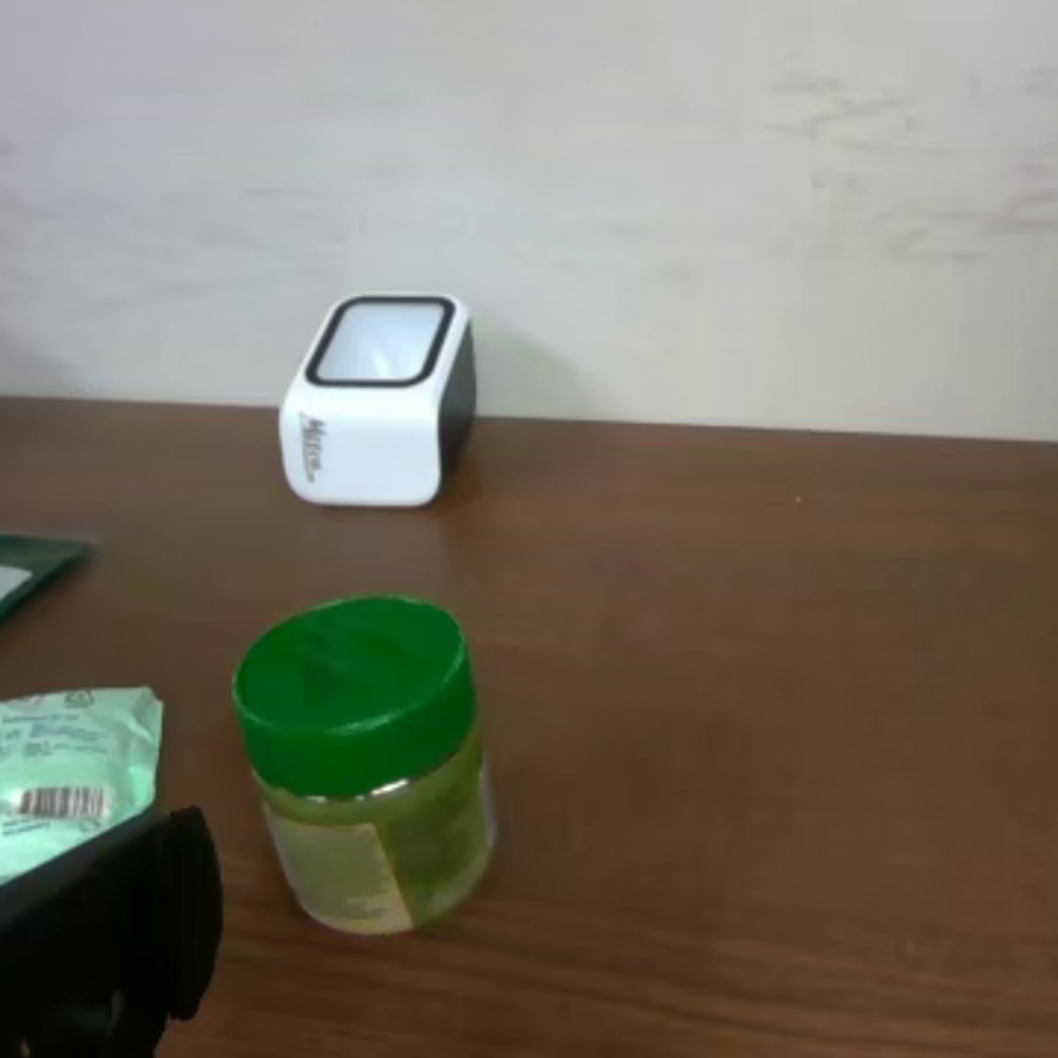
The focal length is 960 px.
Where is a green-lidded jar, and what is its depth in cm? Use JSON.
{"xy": [354, 686], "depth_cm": 26.1}
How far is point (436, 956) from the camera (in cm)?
28.6
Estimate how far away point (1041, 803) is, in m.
0.337
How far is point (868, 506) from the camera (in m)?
0.537
